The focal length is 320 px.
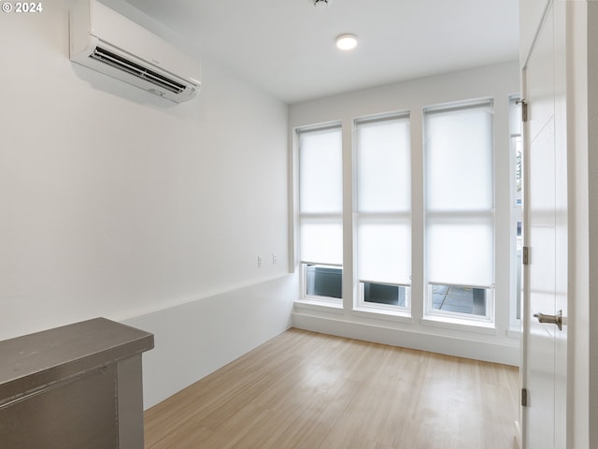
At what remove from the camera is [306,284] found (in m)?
4.39

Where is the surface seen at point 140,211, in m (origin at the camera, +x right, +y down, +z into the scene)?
(-1.19, -0.09, 2.38)

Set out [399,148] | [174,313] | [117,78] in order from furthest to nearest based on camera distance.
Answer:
1. [399,148]
2. [174,313]
3. [117,78]

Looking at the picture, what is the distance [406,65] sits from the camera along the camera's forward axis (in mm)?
3150

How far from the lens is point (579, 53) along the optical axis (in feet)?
2.96

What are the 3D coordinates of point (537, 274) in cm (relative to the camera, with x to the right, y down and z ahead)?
(113, 24, 150)

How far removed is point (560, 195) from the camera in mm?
1102

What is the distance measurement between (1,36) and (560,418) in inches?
121

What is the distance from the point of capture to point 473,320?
11.1ft

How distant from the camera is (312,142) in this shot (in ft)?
13.8

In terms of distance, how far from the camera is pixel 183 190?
272 centimetres

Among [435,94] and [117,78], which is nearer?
[117,78]

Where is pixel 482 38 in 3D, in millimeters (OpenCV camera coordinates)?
(1558, -1573, 2699)

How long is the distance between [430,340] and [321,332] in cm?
127

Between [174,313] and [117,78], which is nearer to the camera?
[117,78]

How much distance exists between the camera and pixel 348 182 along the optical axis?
3850 millimetres

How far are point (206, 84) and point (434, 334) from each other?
3424mm

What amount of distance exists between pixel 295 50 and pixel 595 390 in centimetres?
296

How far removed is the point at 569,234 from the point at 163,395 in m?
2.74

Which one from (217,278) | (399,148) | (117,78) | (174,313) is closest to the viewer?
(117,78)

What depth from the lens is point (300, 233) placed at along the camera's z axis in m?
4.30

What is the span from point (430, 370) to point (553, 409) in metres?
1.86

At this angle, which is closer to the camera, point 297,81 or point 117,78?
point 117,78
